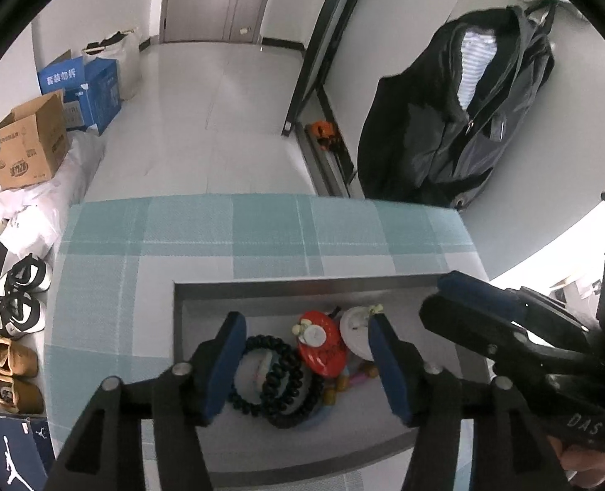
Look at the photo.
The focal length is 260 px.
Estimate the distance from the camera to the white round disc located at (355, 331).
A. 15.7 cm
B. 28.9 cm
A
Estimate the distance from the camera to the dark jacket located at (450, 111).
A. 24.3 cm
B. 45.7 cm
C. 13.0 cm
A
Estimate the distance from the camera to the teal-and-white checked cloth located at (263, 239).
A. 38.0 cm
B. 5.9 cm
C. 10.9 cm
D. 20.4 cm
D
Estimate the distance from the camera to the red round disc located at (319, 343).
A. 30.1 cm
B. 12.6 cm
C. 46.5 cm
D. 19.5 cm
B
